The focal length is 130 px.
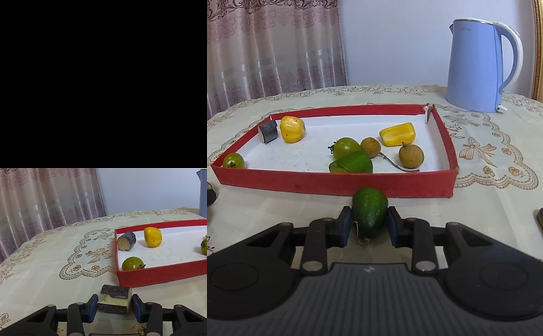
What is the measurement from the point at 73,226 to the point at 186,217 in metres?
0.507

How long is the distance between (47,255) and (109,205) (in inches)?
43.39

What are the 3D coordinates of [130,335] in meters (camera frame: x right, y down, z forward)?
(0.013, 0.043, 0.057)

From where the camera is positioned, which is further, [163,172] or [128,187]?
[128,187]

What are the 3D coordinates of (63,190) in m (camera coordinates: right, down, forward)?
(-0.330, -0.503, 0.955)

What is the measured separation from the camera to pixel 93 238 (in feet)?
1.380

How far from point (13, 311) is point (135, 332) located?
8.58 inches

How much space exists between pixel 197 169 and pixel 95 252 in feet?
3.844

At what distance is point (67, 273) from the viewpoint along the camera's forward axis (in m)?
0.264

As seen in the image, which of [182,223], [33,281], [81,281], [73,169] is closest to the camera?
[81,281]

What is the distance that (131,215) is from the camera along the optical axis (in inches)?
22.79

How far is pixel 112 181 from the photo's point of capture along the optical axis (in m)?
1.184

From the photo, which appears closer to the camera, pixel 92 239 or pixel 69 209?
pixel 92 239

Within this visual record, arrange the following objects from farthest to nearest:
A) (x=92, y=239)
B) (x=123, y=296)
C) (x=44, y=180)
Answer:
1. (x=44, y=180)
2. (x=92, y=239)
3. (x=123, y=296)

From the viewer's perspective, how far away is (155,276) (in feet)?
0.560

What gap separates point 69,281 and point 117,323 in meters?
0.132

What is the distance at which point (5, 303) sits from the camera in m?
0.212

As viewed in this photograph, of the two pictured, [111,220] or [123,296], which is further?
[111,220]

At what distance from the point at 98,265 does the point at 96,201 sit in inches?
47.54

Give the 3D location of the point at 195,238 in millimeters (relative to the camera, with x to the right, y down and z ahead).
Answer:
(231, -41, 274)

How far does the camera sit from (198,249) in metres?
0.233

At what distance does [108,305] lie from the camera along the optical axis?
12.5cm

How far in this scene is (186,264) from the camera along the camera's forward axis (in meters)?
0.157
